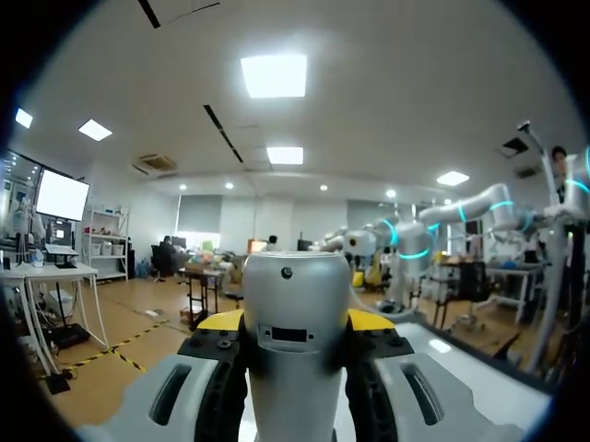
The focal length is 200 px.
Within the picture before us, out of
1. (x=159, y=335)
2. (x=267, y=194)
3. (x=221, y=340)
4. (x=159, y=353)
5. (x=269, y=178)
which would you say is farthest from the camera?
(x=267, y=194)

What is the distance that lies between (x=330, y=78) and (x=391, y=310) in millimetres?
2738

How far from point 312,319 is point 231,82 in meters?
2.224

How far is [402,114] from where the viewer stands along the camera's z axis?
189.1 cm

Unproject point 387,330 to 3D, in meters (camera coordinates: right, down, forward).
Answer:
(0.040, 0.047, 0.074)

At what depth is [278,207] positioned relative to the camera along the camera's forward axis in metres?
4.937

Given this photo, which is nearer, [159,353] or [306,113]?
[159,353]

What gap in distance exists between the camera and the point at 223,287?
3.305m

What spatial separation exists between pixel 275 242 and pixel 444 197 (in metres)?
4.580

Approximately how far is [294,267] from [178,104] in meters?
2.641

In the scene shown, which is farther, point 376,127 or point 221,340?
point 376,127

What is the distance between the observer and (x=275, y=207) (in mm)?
4934

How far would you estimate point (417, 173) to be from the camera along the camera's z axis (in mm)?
3488

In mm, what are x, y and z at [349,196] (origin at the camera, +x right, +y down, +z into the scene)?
(1340, -823, 5050)

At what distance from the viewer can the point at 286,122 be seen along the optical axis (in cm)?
232.6

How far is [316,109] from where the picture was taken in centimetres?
203.0

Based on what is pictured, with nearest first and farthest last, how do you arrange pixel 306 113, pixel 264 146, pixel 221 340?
pixel 221 340 → pixel 306 113 → pixel 264 146

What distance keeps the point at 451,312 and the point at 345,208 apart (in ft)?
11.793

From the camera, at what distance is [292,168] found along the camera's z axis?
3833 mm

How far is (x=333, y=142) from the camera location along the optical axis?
2.767 metres

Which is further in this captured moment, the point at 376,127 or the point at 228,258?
the point at 228,258

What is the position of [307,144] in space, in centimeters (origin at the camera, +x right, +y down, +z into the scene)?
(12.4, -130.7, 286.7)

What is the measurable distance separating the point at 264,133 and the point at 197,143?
1.149m
